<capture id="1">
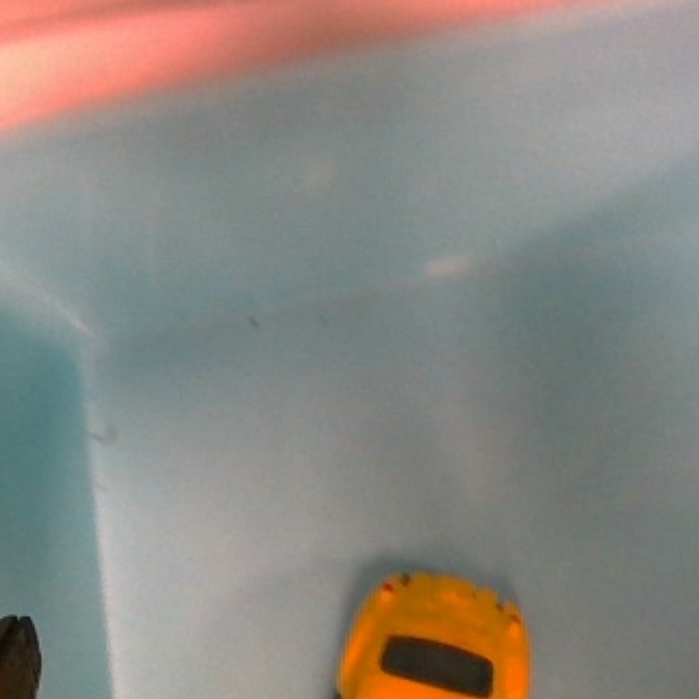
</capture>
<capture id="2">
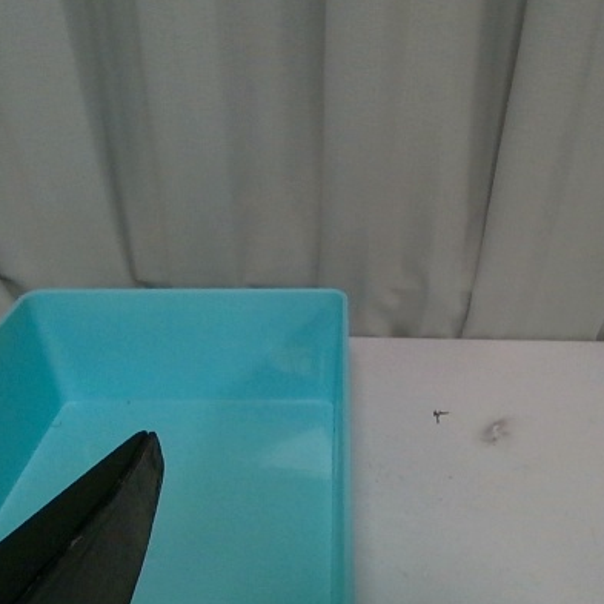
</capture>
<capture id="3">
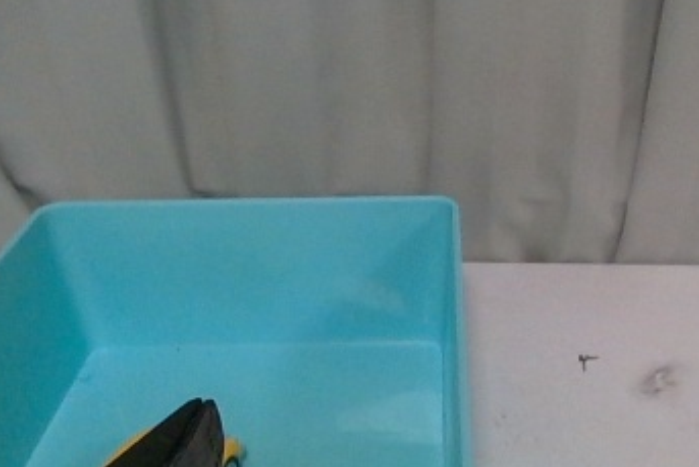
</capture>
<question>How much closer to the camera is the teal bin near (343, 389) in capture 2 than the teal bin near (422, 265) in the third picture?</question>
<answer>4.2 in</answer>
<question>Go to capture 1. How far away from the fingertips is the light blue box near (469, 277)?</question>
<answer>6.6 in</answer>
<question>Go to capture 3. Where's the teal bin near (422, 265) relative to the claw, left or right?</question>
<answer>Left</answer>
